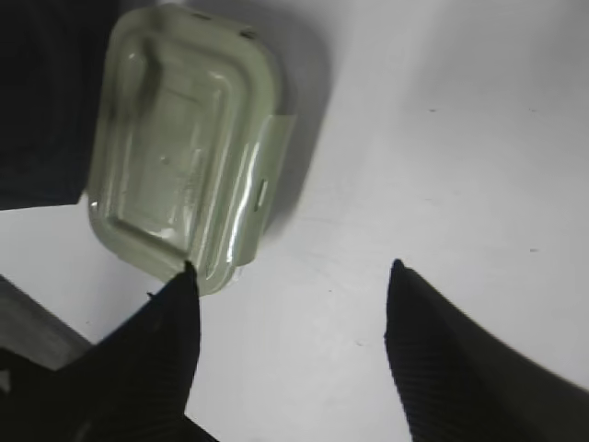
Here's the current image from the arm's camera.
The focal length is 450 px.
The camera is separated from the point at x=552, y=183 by 22 cm.
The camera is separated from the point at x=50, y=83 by 26 cm.
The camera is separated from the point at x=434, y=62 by 23 cm.
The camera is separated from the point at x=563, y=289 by 23 cm.
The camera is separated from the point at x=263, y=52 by 21 cm.
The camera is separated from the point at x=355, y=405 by 29 cm.
